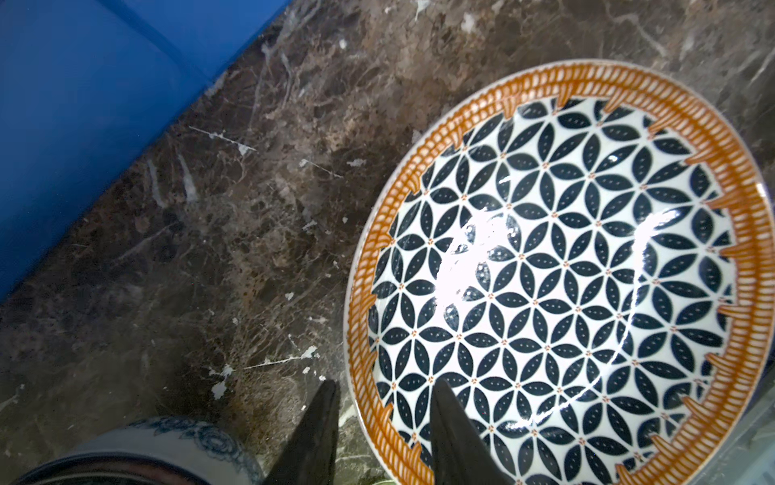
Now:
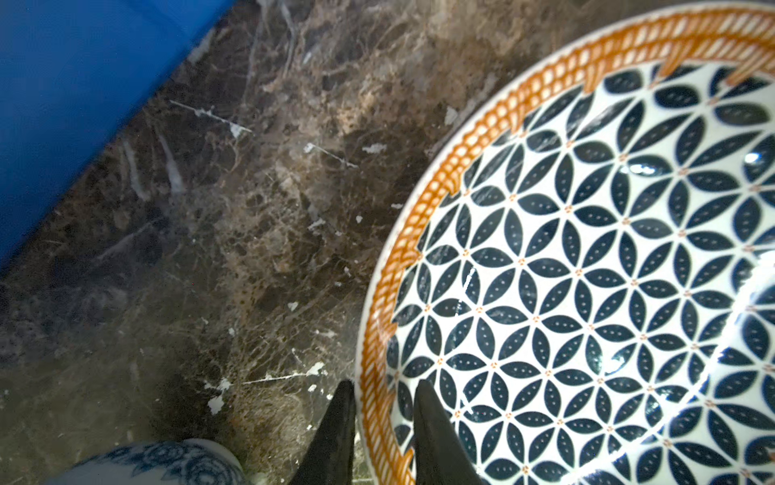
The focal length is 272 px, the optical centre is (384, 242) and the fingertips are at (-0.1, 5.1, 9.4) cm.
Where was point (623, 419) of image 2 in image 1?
[569, 381]
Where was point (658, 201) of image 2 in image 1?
[577, 198]
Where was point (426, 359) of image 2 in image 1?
[402, 330]
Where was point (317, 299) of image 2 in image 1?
[310, 289]
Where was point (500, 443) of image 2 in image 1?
[469, 406]
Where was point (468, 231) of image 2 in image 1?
[431, 223]
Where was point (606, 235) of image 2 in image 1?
[540, 226]
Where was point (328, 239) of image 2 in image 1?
[319, 237]
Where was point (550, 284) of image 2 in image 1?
[500, 266]
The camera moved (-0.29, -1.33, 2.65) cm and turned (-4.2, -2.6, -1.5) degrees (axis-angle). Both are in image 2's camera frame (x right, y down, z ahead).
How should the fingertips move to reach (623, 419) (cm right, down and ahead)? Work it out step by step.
In image 1: (569, 381)
Lens distortion: small
With the camera's turn undone = (569, 381) rotated by (4.2, 2.6, 1.5) degrees = (577, 366)
Shift in y = 366 - 419 = -53 px
Pixels from centre = 366 - 242 = 124 px
Depth = (focal length * move down - pixels from centre * move ahead) / shift = (272 * (-1.33) - 124 * 2.65) / (-53) = (-361.76 - 328.6) / (-53) = -690.36 / (-53) = 13.0 cm
Right of the camera ~ 11.5 cm
Down from the camera ~ 7.9 cm
From the fingertips = (right, down, depth) - fingertips = (11.5, 7.9, 13.0) - (-0.1, 5.1, 9.4) = (11.6, 2.8, 3.6) cm
Would closing now pinch that exact spot? no
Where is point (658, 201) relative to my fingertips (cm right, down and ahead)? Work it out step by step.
In image 1: (577, 198)
Lens distortion: small
With the camera's turn undone = (577, 198) rotated by (4.2, 2.6, 1.5) degrees = (601, 181)
Shift in x = 601 - 658 = -57 px
Pixels from centre = 601 - 384 = 217 px
Depth = (focal length * move right - pixels from centre * move ahead) / shift = (272 * (-0.29) - 217 * 2.65) / (-57) = (-78.88 - 575.05) / (-57) = -653.93 / (-57) = 11.5 cm
Right of the camera ~ 11.7 cm
Down from the camera ~ -1.6 cm
From the fingertips = (right, down, depth) - fingertips = (11.7, -1.6, 11.5) - (-0.1, 5.1, 9.4) = (11.8, -6.7, 2.1) cm
Would closing now pinch that exact spot? no
